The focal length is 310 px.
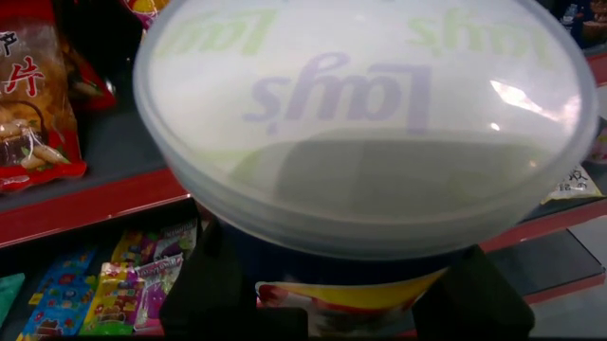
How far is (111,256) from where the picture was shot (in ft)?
2.48

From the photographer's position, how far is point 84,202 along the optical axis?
340mm

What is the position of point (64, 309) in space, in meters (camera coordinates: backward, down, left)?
(-0.704, 0.305, 0.552)

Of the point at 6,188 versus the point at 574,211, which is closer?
the point at 6,188

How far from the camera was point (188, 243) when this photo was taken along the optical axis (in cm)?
73.7

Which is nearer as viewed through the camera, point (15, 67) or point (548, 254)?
point (15, 67)

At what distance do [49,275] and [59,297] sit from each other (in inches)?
3.08

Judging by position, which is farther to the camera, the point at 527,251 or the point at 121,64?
the point at 527,251

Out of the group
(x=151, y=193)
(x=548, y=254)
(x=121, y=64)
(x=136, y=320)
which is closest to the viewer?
(x=151, y=193)

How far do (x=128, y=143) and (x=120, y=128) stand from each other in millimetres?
46

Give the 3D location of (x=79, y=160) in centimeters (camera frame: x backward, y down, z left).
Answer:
(-35.9, -1.9, 26.4)

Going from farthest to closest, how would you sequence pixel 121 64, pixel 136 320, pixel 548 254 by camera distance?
pixel 548 254 → pixel 136 320 → pixel 121 64

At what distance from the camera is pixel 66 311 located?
700 millimetres

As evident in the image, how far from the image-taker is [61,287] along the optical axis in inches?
28.99

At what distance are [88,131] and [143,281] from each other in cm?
40.2

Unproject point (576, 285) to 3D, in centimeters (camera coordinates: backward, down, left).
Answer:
(-95.3, 33.7, -84.3)

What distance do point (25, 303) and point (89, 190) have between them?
25.72 inches

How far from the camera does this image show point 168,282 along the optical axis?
652 mm

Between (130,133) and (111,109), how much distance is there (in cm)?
9.2

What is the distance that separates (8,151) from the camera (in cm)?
34.2

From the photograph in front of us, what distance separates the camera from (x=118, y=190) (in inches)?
13.29

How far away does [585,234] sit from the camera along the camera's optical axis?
1.14m

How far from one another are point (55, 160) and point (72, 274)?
56.0 centimetres
